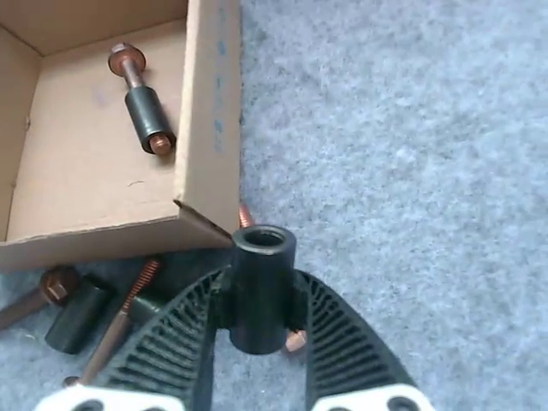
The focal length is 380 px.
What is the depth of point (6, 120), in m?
0.236
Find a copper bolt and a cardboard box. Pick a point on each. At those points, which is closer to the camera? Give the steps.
Copper bolt: at (57, 282), depth ≈ 19.3 cm
Cardboard box: at (84, 196), depth ≈ 21.9 cm
Depths: 19.3 < 21.9
Closer: copper bolt
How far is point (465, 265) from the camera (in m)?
0.160
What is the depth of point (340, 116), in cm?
19.6
